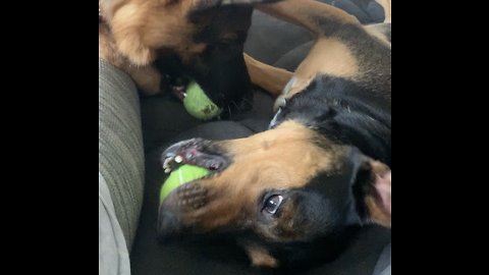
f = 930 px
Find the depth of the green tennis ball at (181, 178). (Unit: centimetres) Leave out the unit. 110.2
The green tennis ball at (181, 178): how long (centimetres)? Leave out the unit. 6.0
